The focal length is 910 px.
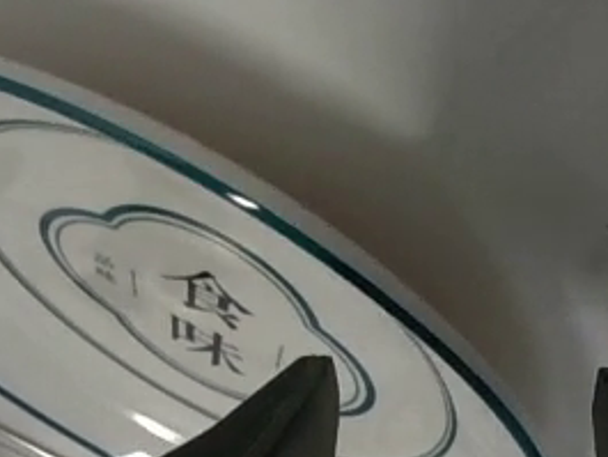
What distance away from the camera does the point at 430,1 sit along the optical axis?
118 mm

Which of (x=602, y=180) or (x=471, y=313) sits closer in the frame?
(x=602, y=180)

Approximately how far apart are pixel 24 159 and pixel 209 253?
0.041 meters

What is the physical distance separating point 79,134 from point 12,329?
113 mm

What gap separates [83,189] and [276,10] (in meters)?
0.081

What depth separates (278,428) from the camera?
0.112m

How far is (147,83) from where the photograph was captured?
165 millimetres

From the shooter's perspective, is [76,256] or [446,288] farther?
[76,256]

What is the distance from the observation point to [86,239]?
0.219m

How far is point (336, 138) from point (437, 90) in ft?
0.083

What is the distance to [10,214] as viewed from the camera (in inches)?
8.68

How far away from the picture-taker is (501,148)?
13.2 centimetres

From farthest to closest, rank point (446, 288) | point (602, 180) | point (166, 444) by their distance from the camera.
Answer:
point (166, 444) → point (446, 288) → point (602, 180)

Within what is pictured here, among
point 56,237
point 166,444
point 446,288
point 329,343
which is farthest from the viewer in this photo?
point 166,444

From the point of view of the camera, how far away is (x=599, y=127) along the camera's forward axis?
0.120 meters

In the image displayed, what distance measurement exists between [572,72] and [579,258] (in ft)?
0.130

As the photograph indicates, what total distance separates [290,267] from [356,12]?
0.226ft

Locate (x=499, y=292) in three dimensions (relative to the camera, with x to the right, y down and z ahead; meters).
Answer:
(0.036, 0.012, 0.162)

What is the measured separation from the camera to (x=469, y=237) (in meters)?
0.154

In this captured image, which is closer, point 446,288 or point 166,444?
point 446,288

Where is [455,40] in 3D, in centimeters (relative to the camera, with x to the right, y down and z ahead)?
(2.1, -2.5, 12.1)

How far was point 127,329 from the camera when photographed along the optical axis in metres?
0.251

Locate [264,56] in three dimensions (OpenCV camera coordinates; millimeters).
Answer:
(-5, -26, 143)
